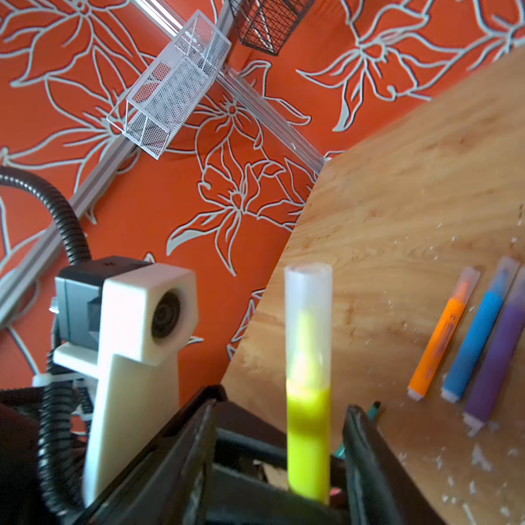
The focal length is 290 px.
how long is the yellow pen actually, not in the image 7.6 cm
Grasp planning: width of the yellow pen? 1.5 cm
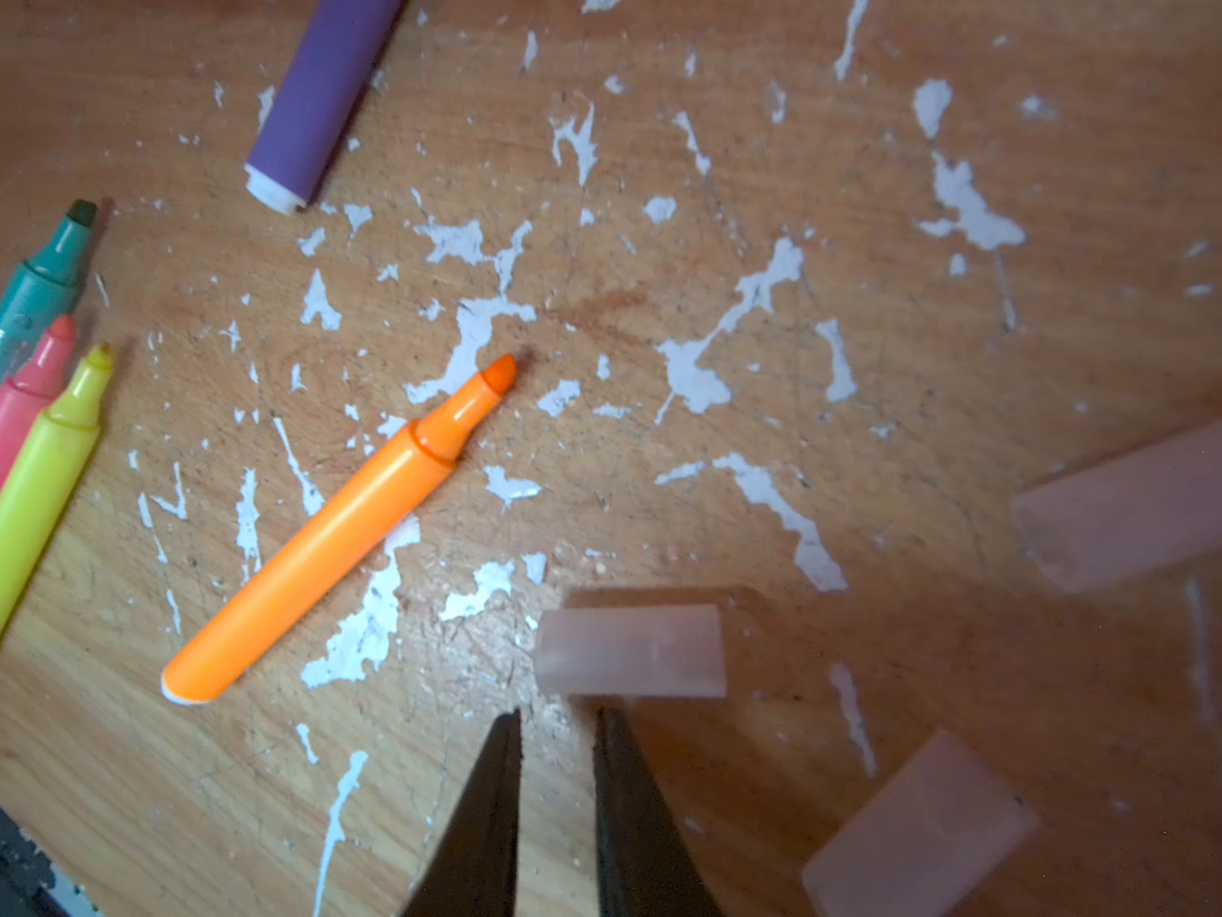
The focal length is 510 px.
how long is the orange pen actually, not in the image 12.1 cm
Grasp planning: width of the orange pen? 1.5 cm
